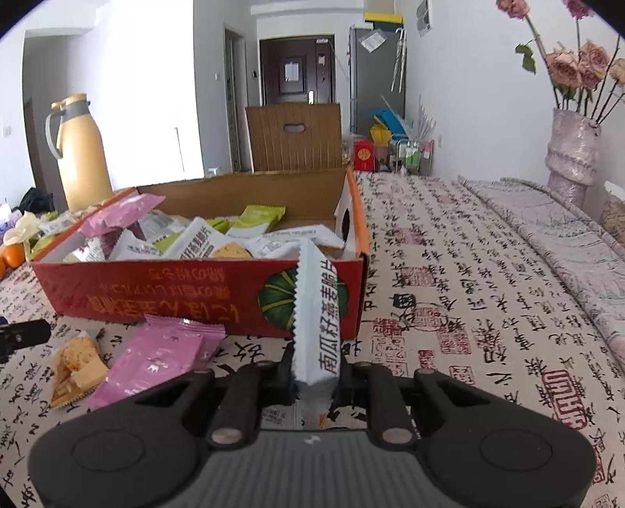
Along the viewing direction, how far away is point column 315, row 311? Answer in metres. ~0.101 m
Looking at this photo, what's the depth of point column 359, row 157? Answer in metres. ~1.740 m
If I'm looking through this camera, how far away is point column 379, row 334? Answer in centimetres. ~21.2 cm
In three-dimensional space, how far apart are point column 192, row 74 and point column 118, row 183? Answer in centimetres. ~150.4 cm
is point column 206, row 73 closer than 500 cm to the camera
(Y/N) Y
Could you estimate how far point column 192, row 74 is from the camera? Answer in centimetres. ~200.0 cm
